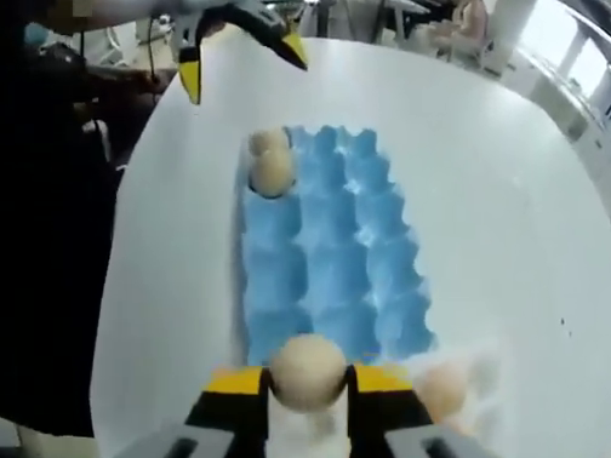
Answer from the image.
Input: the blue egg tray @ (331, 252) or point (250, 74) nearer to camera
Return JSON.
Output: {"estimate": "blue egg tray @ (331, 252)"}
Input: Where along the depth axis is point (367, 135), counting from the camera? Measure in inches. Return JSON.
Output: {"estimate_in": 10.9}
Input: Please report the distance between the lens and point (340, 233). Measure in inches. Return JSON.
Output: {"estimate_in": 8.3}
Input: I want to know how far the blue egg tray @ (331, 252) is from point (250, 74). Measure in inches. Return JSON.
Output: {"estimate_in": 14.6}
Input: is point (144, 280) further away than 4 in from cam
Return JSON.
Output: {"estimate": true}
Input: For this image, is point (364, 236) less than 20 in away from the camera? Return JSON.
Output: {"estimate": true}
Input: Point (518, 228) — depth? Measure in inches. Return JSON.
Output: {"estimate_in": 10.5}
